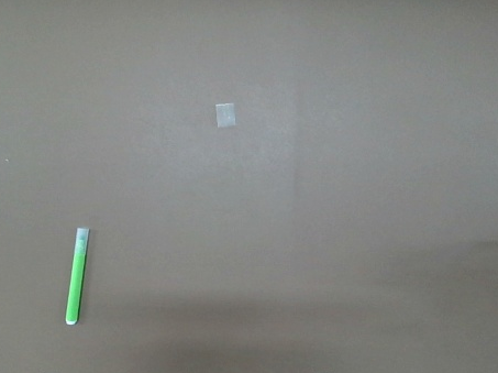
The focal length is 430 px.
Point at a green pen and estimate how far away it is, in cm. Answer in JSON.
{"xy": [81, 237], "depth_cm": 57.5}
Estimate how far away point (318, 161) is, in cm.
55.4
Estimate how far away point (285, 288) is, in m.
0.564
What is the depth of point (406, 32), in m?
0.539
